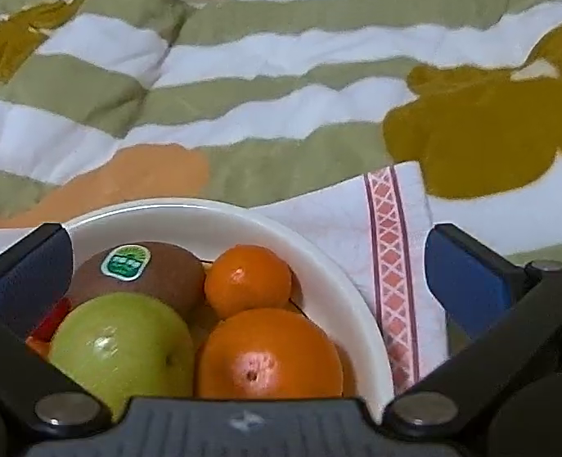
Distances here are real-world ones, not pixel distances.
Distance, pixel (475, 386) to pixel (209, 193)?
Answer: ~43.9 cm
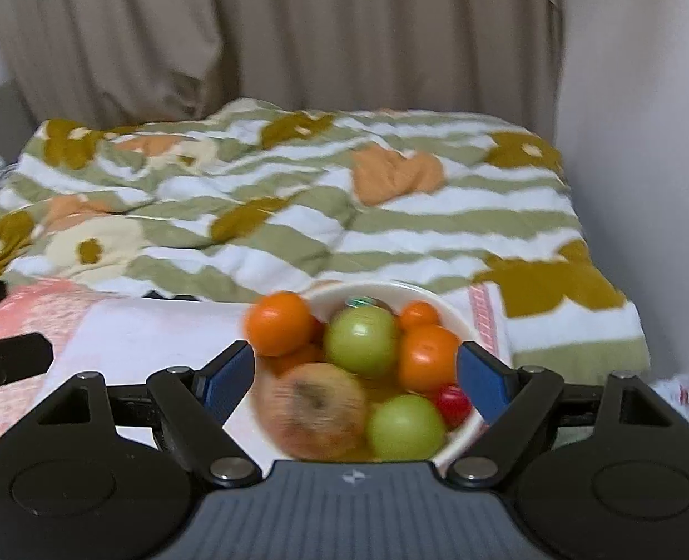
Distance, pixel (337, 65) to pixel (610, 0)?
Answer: ~90.8 cm
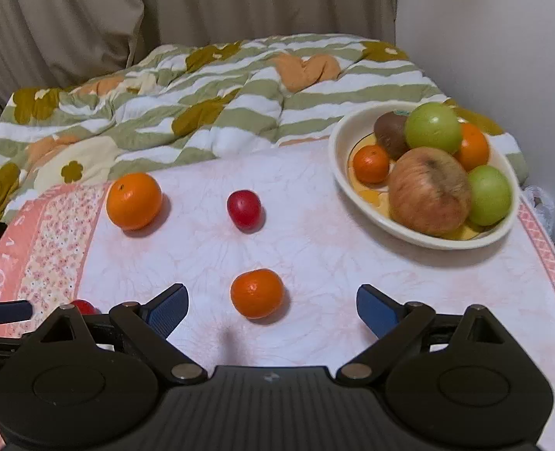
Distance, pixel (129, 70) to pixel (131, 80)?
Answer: ~16.7 cm
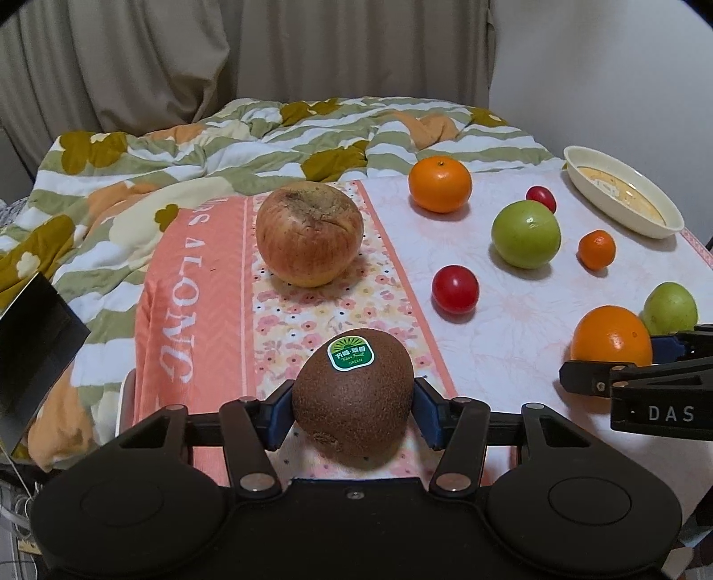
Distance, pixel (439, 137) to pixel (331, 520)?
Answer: ~98.6 cm
